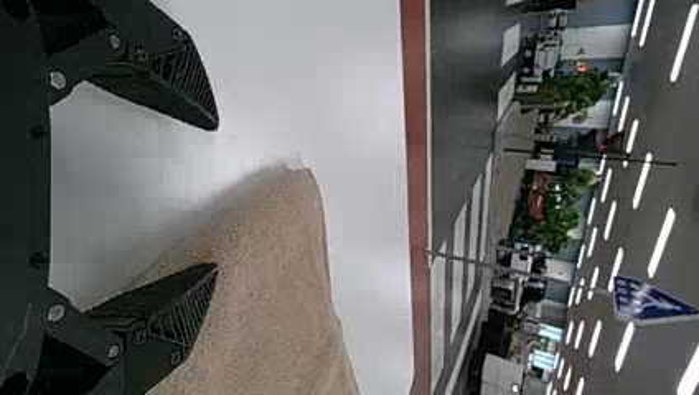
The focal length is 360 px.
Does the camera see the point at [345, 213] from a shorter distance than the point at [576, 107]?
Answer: yes
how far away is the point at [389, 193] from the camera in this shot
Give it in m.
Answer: approximately 0.46 meters
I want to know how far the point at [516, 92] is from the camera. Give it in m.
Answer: approximately 8.18 meters
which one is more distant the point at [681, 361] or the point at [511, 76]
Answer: the point at [511, 76]
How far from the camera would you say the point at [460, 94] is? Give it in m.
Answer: approximately 4.06 meters
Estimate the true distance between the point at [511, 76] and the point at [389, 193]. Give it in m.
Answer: approximately 7.88 meters
